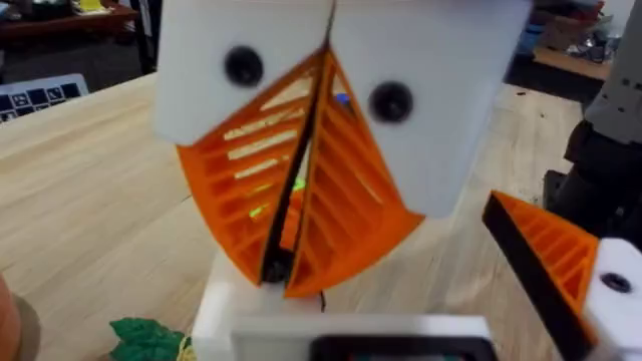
1. Could you figure out which of point (269,47) and point (405,265) is farther away?
1: point (405,265) 2: point (269,47)
1
2. Give an estimate of the distance between the white block at (341,321) and point (269,47).
1: 4.2 inches 2: 3.0 inches
2
3. the depth at the white block at (341,321)?
1: 3.5 inches 2: 7.6 inches
1
